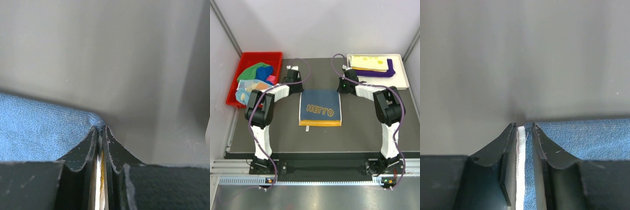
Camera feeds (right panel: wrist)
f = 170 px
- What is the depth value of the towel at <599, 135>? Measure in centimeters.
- 16.3 centimeters
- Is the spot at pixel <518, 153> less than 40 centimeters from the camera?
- Yes
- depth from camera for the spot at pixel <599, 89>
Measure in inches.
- 6.8 inches
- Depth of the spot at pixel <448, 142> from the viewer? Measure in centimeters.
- 14.7 centimeters
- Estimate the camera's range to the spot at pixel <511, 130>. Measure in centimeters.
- 12.3 centimeters
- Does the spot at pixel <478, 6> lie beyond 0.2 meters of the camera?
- No
